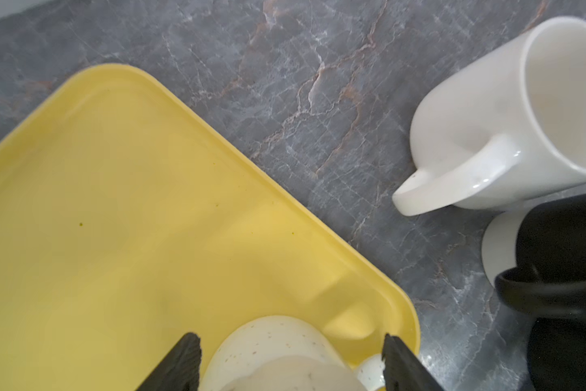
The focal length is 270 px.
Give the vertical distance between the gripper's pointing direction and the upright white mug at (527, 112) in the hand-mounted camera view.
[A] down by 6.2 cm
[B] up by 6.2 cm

B

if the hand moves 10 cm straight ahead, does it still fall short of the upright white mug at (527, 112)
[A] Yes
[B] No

B

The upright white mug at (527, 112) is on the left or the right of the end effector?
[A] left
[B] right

B

